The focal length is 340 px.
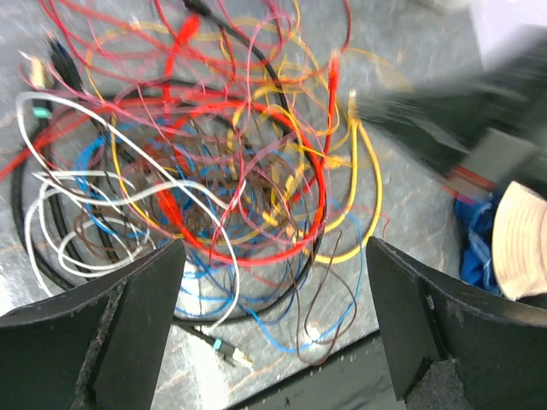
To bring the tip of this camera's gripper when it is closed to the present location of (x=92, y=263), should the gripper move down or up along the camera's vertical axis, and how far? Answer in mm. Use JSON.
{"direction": "down", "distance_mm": 27}

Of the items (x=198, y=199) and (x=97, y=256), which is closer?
(x=97, y=256)

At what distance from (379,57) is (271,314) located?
1.302 ft

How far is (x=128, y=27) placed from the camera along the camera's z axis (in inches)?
12.06

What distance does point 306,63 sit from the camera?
414mm

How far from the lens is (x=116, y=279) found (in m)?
0.096

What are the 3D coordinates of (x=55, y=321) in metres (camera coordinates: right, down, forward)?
(-0.043, 0.022, 0.064)

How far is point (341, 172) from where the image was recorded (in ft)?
1.374

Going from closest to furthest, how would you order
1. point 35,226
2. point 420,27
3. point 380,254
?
point 380,254
point 35,226
point 420,27

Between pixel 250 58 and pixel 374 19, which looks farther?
pixel 374 19

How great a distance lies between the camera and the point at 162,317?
4.75 inches

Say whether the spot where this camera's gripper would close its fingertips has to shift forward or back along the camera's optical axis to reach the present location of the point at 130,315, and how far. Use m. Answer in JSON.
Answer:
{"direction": "back", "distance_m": 0.055}

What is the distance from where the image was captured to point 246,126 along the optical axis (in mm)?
352

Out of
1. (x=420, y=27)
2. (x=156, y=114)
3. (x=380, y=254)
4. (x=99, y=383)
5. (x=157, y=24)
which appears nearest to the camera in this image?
(x=99, y=383)

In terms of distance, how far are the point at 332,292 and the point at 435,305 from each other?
31.2 centimetres

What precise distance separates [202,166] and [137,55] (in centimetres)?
11.9

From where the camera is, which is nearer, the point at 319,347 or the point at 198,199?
the point at 198,199

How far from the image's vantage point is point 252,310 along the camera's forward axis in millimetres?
319

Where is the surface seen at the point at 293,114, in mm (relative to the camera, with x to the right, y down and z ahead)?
(18, -105, 385)

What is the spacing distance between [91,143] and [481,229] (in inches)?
20.85

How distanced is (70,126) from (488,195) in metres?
0.308

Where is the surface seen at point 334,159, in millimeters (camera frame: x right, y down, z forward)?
(67, -56, 401)

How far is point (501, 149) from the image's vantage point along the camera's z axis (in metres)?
0.196

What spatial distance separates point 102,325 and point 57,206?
0.213 m

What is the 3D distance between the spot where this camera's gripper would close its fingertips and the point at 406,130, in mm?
130

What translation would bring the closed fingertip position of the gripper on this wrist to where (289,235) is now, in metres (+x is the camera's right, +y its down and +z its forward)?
(0.013, 0.012, 0.202)

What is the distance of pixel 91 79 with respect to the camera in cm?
28.3
